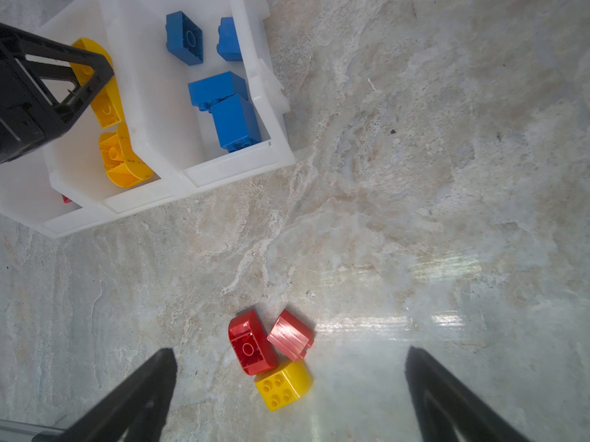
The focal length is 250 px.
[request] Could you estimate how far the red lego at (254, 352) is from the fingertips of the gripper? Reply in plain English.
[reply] 19.1 centimeters, roughly.
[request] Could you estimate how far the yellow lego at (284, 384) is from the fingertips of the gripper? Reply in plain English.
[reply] 19.5 centimeters, roughly.
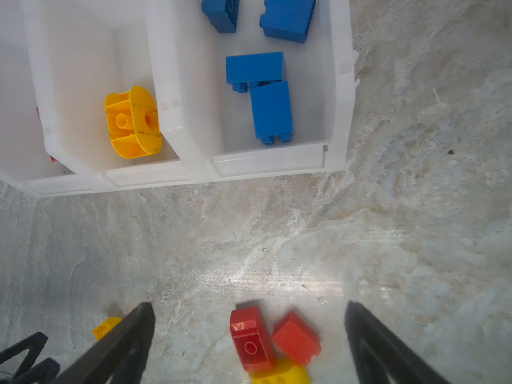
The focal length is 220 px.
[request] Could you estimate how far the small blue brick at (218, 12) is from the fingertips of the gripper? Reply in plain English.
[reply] 21.3 centimeters, roughly.
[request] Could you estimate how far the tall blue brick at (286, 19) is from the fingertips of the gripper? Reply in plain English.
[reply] 20.8 centimeters, roughly.
